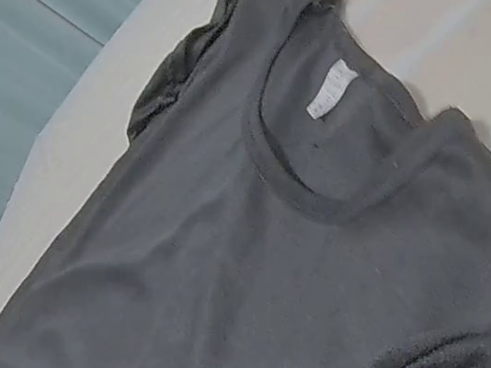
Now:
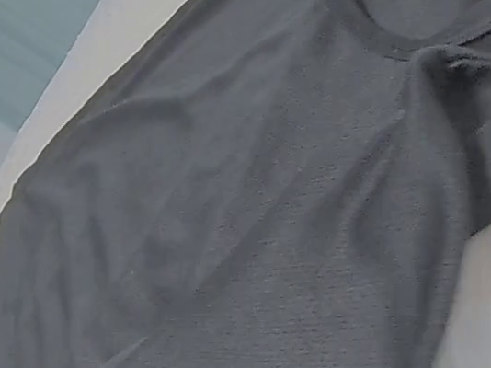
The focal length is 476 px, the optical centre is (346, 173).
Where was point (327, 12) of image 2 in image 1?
[255, 175]
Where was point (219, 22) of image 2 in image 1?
[155, 180]
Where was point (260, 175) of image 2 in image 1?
[221, 347]
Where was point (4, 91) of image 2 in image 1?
out of view
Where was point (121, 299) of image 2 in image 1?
out of view
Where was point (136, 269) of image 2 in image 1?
out of view
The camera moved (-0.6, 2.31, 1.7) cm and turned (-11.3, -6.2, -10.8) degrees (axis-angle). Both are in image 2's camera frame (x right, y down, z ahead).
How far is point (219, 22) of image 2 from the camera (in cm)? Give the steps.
In image 1: (155, 180)
Lens distortion: too large to triangulate
Depth by eye ≈ 32.1 cm
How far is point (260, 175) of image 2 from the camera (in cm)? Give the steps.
In image 1: (221, 347)
Lens distortion: too large to triangulate
Depth by eye ≈ 17.9 cm
